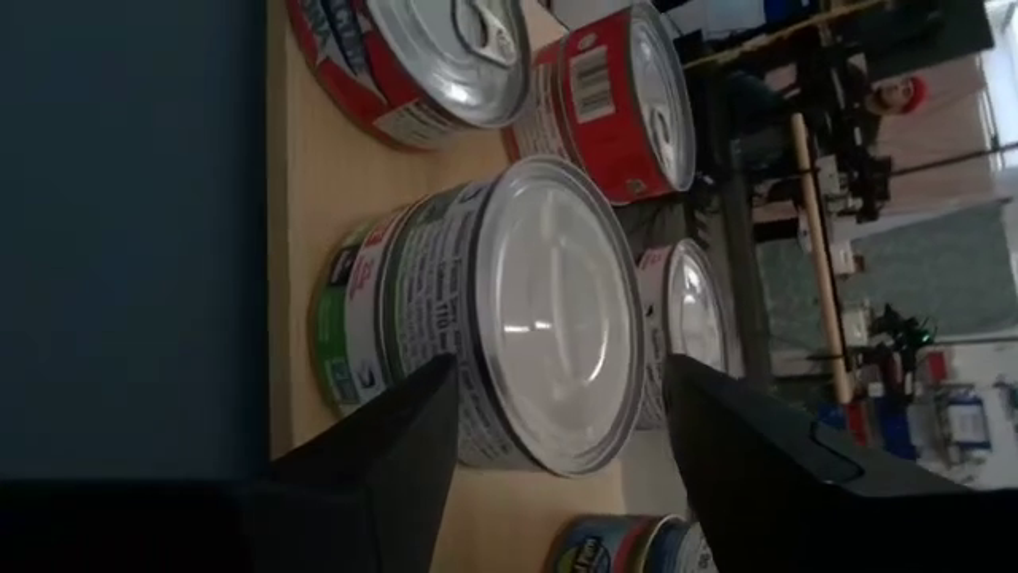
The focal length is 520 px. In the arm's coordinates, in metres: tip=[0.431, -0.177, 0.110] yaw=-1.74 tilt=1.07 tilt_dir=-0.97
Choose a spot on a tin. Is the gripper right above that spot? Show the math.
Tin: at (679, 292)
Where the gripper would land: (521, 382)
Error right in the picture ≈ 0.111 m
Error up in the picture ≈ 0.047 m
Picture right, in the arm's axes = (cos(yaw), sin(yaw)) = (cos(-1.74), sin(-1.74)) = (-0.168, -0.986)
Picture up, in the arm's axes = (-sin(yaw), cos(yaw)) = (0.986, -0.168)
Move = error right × picture right + error up × picture up = 0.111 × (-0.168, -0.986) + 0.047 × (0.986, -0.168) = (0.028, -0.117) m
New position = tip + move = (0.431, -0.177) + (0.028, -0.117) = (0.459, -0.294) m
Distance to move = √(0.028² + (-0.117)²) = 0.120 m
Lined up (within 0.02 m)? 0.120 ≥ 0.02, so no
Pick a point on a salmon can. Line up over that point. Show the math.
Salmon can: at (419, 62)
Where the gripper would land: (521, 382)
Error right in the picture ≈ -0.011 m
Error up in the picture ≈ 0.094 m
Picture right, in the arm's axes = (cos(yaw), sin(yaw)) = (cos(-1.74), sin(-1.74)) = (-0.168, -0.986)
Picture up, in the arm's axes = (-sin(yaw), cos(yaw)) = (0.986, -0.168)
Move = error right × picture right + error up × picture up = -0.011 × (-0.168, -0.986) + 0.094 × (0.986, -0.168) = (0.095, -0.005) m
New position = tip + move = (0.431, -0.177) + (0.095, -0.005) = (0.526, -0.182) m
Distance to move = √(0.095² + (-0.005)²) = 0.095 m
Already lined up (within 0.02 m)? 0.095 ≥ 0.02, so no
